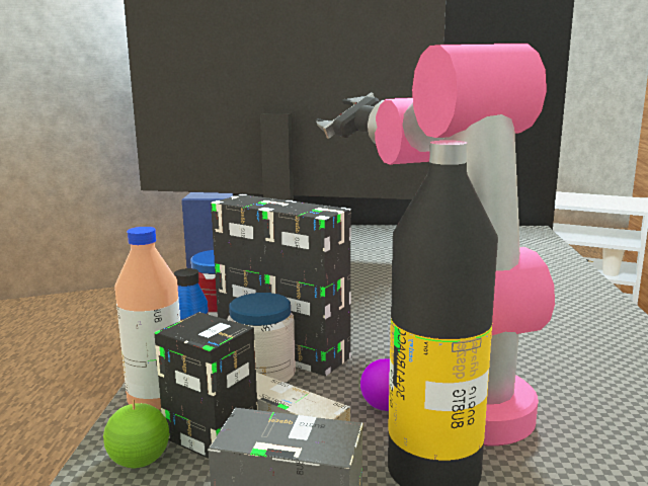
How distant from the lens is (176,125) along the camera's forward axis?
50.07 inches

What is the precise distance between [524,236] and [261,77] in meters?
0.659

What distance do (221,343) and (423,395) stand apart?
193 mm

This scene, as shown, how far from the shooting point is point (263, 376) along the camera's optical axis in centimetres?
71.8

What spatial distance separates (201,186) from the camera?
4.256ft

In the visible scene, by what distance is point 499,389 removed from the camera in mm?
652

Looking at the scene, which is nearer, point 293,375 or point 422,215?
point 422,215

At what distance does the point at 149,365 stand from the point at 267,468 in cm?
23.6

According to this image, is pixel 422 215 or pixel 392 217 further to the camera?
pixel 392 217

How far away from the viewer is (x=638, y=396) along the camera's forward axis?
74.0cm

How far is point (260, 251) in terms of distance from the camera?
795 mm

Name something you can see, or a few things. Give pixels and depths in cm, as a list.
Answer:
- bottle [440, 327]: 52.3 cm
- monitor [268, 91]: 121.3 cm
- jar [268, 331]: 73.0 cm

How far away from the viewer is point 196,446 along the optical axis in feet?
2.060

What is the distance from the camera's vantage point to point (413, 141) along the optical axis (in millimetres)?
823

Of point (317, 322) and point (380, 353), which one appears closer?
point (317, 322)

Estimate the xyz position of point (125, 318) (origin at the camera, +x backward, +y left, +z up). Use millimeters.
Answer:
(-684, 218, -83)

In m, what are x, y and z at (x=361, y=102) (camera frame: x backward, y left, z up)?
(-0.990, -0.059, 0.219)

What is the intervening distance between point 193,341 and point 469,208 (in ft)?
0.934
